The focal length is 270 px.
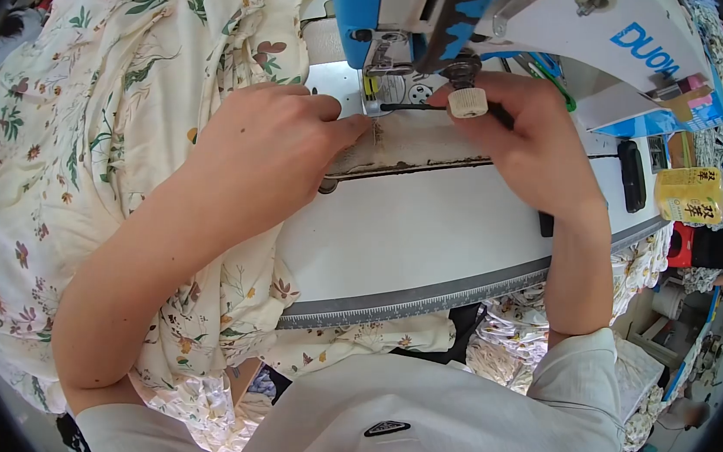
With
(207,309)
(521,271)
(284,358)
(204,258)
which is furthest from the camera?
(284,358)

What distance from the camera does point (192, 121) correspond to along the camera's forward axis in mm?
165

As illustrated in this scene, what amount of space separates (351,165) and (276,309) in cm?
14.9

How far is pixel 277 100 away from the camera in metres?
0.14

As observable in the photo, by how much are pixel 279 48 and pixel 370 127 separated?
0.13m

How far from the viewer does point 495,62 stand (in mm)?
227

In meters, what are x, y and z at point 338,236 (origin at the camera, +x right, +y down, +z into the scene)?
(-0.021, 0.010, 0.244)

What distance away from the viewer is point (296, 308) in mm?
250

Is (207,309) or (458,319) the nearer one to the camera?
(207,309)

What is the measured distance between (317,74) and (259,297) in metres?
0.21

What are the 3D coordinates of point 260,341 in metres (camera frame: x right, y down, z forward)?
(-0.103, 0.121, 0.243)

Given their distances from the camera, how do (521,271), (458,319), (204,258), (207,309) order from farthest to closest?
(458,319), (521,271), (207,309), (204,258)

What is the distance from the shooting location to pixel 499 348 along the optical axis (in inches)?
34.83

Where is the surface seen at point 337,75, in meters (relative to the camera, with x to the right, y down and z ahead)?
(-0.023, -0.144, 0.227)

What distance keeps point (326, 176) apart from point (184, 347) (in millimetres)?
212

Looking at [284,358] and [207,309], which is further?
[284,358]

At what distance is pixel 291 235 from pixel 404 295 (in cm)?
12.3

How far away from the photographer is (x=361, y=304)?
25.2 cm

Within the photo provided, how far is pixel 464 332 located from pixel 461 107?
0.44m

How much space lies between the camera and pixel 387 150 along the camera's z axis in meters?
0.24

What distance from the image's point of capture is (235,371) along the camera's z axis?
0.65m

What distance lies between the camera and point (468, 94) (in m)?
0.11

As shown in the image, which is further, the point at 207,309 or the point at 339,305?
the point at 339,305
